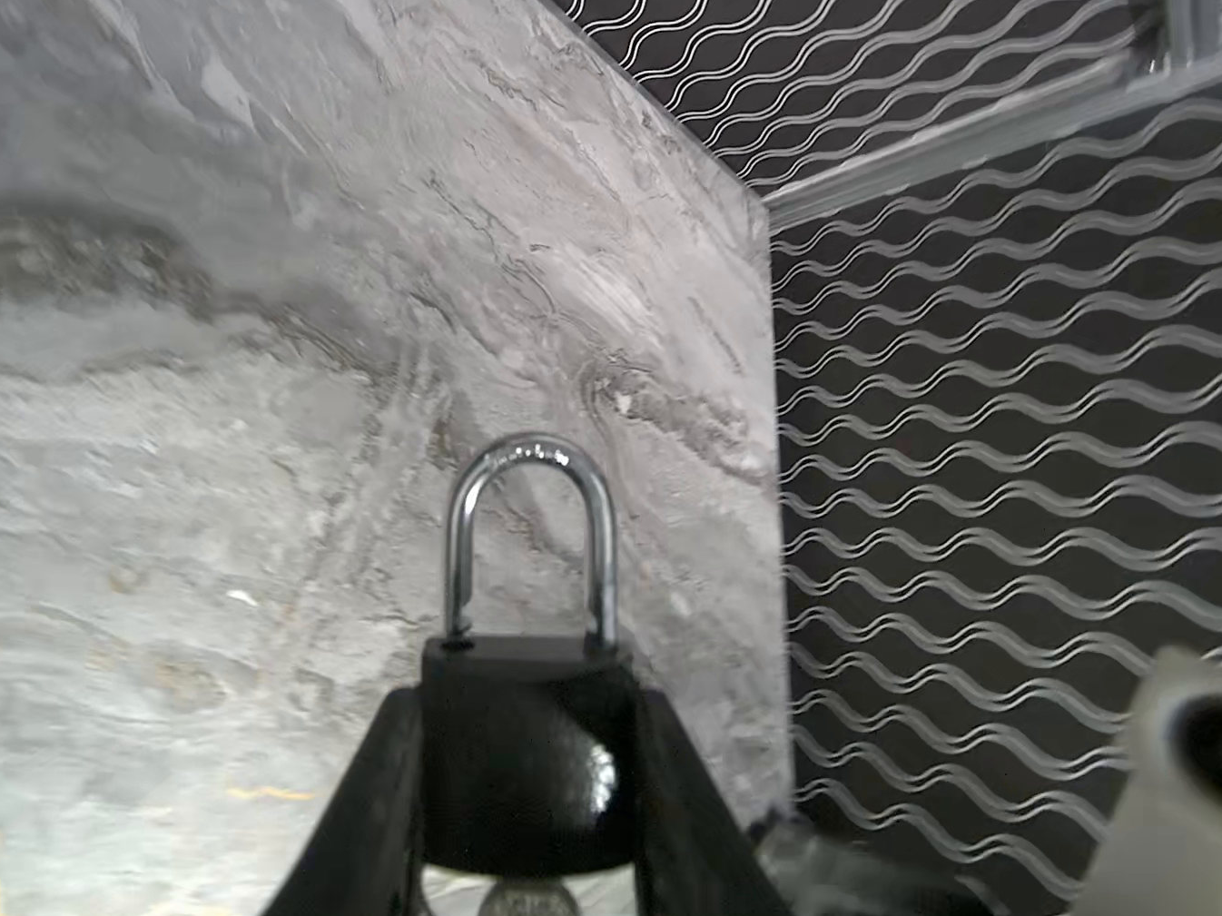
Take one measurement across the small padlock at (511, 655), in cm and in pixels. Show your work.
Physical span ≈ 3.0 cm
Endpoints: (422, 655), (625, 655)
Apparent span = 625 − 422 = 203 px
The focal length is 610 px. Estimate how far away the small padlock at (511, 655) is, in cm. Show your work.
Depth = focal length × physical span ÷ apparent span = 610 × 3.0 ÷ 203 = 9.0 cm
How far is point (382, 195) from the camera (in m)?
0.388
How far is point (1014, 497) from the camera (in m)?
0.585
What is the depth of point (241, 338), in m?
0.315
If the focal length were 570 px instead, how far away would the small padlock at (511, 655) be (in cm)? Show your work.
Depth = focal length × physical span ÷ apparent span = 570 × 3.0 ÷ 203 = 8.4 cm
